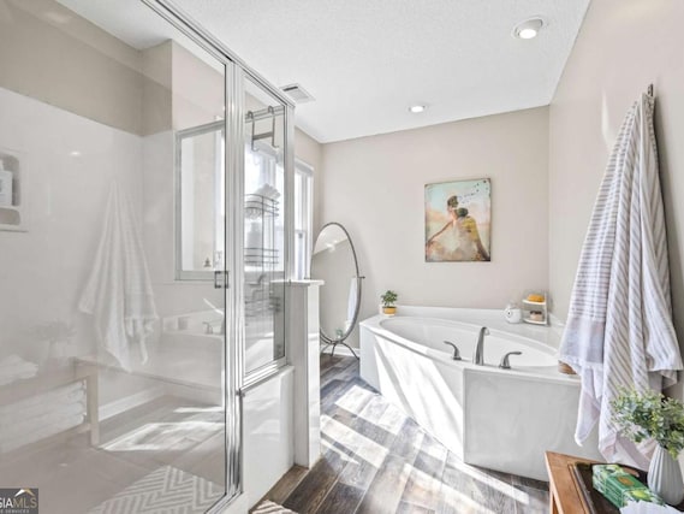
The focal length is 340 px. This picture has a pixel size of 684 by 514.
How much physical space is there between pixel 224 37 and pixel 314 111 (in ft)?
3.87

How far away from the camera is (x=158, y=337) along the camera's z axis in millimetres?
1465

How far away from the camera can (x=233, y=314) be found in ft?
5.38

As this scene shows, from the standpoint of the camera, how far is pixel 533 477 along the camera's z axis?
185 cm

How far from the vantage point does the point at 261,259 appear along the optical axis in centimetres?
186

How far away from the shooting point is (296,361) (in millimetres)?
2006

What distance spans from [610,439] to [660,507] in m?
0.42

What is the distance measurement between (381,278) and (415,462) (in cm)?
216

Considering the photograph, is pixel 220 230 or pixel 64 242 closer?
pixel 64 242

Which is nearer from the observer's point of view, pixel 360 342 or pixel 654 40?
pixel 654 40

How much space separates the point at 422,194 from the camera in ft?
12.2

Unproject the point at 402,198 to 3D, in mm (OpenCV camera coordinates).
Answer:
(678, -663, 3833)

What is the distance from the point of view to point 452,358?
86.2 inches

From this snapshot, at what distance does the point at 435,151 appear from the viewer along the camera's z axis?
3.67m

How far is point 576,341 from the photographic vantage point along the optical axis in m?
1.36

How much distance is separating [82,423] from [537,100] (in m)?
3.84

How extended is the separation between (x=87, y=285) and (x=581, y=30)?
9.65 feet

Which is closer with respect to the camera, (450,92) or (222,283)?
(222,283)

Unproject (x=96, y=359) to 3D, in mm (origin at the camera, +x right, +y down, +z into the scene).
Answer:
(-914, 381, 1287)

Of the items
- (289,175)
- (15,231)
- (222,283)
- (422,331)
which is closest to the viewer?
(15,231)

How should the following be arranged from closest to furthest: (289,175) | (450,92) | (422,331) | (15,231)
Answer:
(15,231) < (289,175) < (450,92) < (422,331)

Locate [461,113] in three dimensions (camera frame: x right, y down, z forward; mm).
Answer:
(1183, -1421, 3379)

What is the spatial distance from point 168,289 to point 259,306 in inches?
19.1
